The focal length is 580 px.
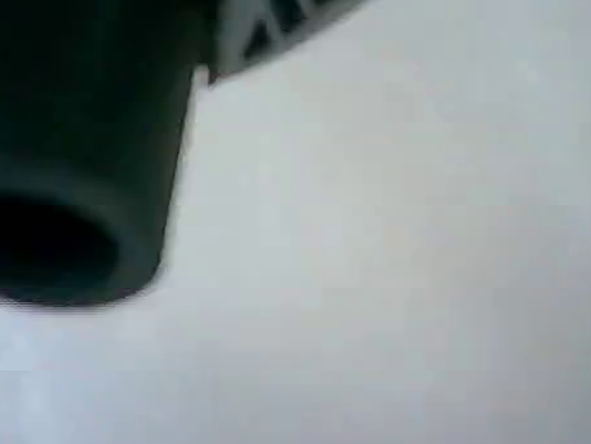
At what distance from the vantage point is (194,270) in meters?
0.20

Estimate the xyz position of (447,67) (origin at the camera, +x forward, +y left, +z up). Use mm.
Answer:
(170, -44, 45)

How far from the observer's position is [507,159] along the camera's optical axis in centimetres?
17.7

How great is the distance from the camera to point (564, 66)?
0.17m

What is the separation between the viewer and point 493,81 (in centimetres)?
17.0

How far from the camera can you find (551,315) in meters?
0.19

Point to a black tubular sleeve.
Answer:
[52,183]

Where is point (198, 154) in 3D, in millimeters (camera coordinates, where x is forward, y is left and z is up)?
(186, 30, 21)

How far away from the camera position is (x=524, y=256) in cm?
18.7

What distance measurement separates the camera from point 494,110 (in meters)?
0.17

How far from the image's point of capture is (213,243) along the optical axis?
196mm
